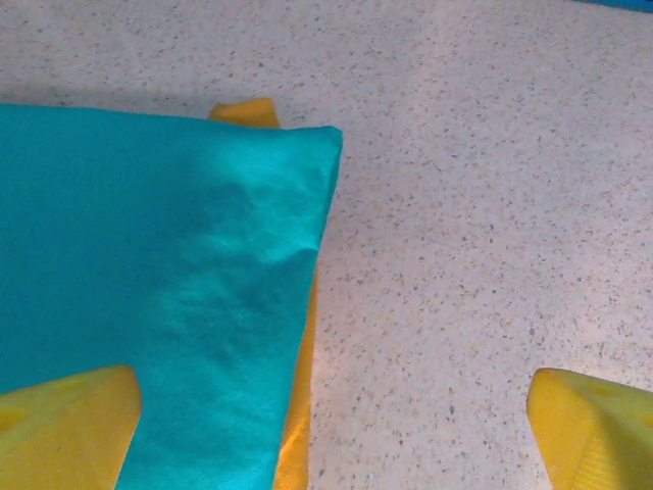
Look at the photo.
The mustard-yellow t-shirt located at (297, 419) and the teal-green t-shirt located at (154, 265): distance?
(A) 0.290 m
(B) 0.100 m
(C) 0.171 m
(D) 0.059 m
B
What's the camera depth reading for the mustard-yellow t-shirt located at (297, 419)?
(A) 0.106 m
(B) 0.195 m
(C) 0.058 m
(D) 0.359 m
B
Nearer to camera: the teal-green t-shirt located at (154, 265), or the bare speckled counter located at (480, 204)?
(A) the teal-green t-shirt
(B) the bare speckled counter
A
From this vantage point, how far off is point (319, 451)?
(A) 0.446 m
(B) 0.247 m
B
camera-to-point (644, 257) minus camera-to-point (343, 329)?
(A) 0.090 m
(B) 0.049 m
B
